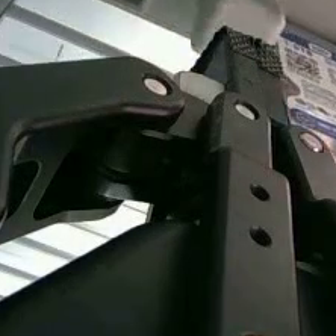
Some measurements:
By my estimate, the surface at (121, 12) is 0.38 m from the camera.
The surface at (56, 233) and the surface at (229, 111) are 0.41 m apart.
The estimated distance from the surface at (324, 294) to the surface at (91, 85) is 0.05 m.
The surface at (211, 303) appears at a camera distance of 0.07 m.
